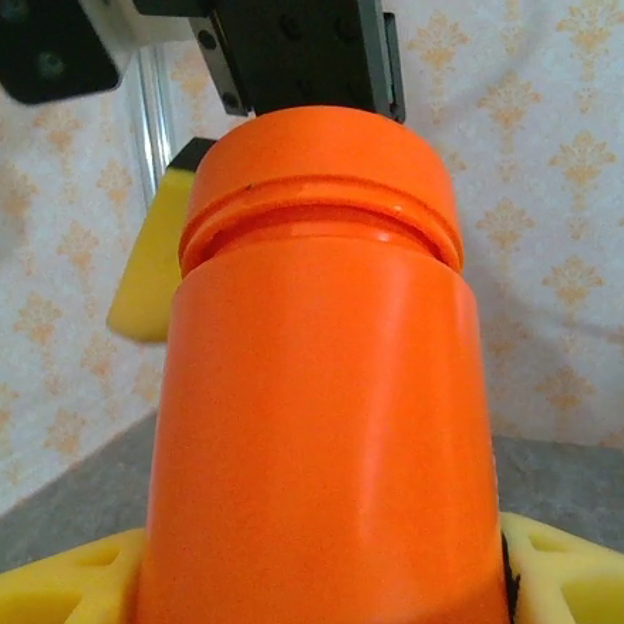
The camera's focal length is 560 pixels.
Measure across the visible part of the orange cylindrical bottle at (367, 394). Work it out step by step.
Actual size ≈ 4.6 cm
Endpoints: (162, 394), (483, 394)
Apparent size = 483 − 162 = 321 px
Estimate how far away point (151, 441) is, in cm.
64.2
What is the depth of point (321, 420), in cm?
6.6
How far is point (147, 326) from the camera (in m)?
0.137
